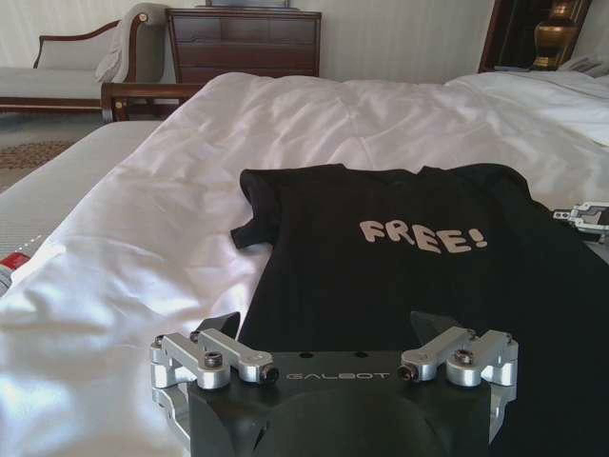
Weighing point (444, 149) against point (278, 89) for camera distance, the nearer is point (444, 149).
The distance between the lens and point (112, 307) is 35.8 centimetres.
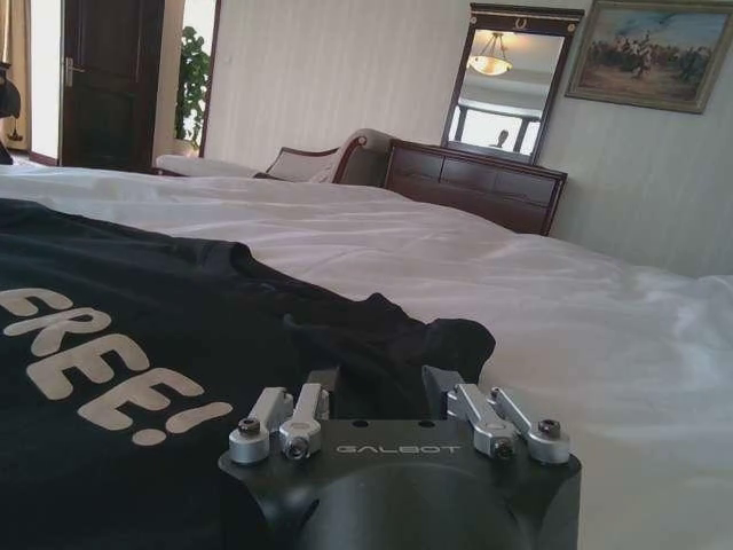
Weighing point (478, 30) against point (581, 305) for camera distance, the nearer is point (581, 305).
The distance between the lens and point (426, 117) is 342.5 centimetres.
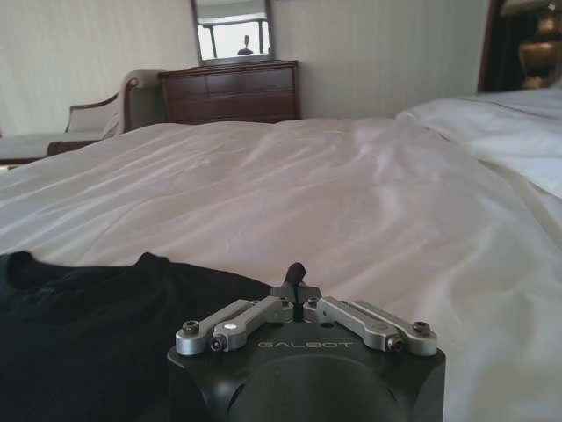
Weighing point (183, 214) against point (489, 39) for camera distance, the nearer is point (183, 214).
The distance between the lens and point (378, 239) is 41.8 centimetres.
